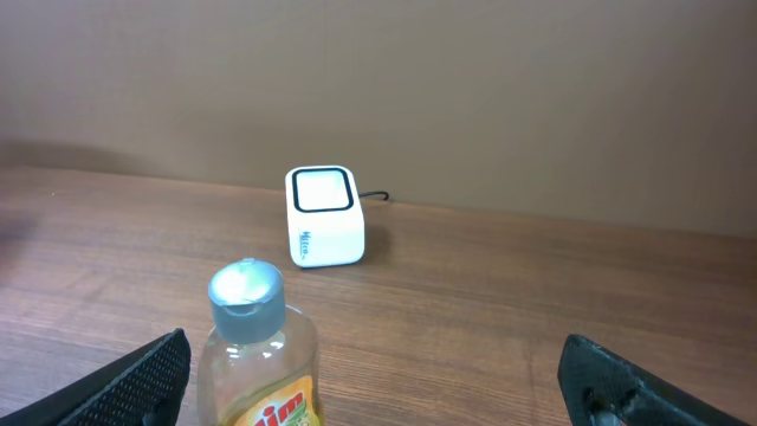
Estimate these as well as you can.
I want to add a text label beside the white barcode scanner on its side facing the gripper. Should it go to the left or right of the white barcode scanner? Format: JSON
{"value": "right"}
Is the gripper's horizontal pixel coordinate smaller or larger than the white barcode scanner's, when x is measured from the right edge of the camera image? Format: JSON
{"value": "smaller"}
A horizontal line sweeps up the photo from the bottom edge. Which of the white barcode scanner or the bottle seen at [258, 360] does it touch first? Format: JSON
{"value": "the bottle"}
